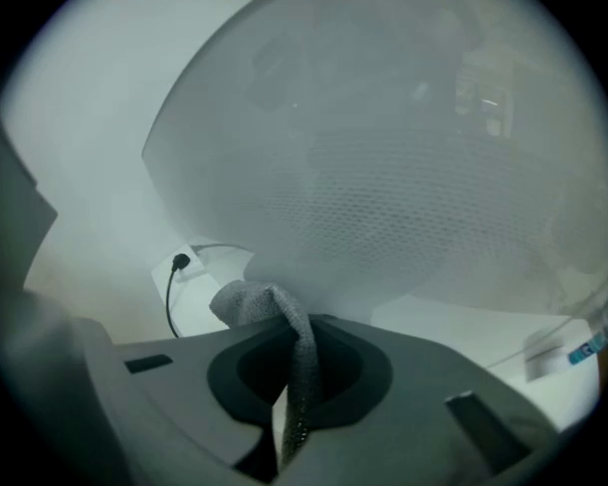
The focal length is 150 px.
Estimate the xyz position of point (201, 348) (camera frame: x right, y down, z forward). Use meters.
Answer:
(-0.049, 0.050, 0.054)

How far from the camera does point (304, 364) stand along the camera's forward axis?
0.088 meters

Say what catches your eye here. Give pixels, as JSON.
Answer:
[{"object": "grey cloth", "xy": [269, 309]}]

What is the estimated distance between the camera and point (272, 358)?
2.96 inches

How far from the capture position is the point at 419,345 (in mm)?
56

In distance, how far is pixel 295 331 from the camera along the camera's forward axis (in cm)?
9.2

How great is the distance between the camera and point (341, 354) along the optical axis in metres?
0.073

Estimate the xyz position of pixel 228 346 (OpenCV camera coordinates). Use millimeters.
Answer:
(-37, 50, 60)

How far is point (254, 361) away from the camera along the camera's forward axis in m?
0.063

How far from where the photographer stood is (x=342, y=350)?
0.237ft

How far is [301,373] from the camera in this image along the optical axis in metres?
0.087
